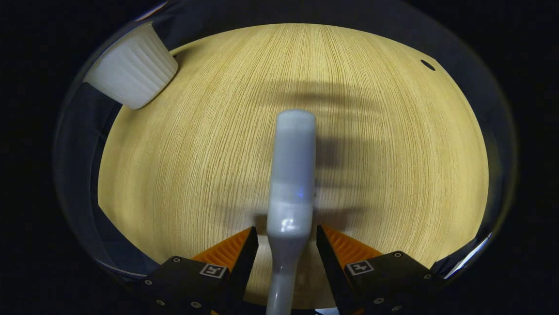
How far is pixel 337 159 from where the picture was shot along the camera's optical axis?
14.7 cm

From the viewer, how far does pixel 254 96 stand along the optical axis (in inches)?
6.86

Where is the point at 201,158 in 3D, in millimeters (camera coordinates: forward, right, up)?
(164, -91, -1)

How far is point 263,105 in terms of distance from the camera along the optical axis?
0.557 ft

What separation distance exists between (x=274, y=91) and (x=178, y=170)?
16.3 centimetres

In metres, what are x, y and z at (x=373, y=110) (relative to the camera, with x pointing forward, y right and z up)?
(0.155, 0.113, 0.065)

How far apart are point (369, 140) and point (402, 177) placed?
6.3 centimetres

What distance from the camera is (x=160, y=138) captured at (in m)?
0.18

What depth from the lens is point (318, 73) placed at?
174mm

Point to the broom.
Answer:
(290,177)

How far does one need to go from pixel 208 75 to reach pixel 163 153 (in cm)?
15.3

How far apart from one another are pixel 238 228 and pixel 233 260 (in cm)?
7.2

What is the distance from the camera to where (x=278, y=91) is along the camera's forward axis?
17.3cm

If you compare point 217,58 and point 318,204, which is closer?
point 318,204

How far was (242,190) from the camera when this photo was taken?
0.497 feet

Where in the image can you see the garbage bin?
[132, 76]

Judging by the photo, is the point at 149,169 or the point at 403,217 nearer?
the point at 403,217

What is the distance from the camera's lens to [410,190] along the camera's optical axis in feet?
0.42

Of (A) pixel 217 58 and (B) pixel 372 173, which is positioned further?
(A) pixel 217 58
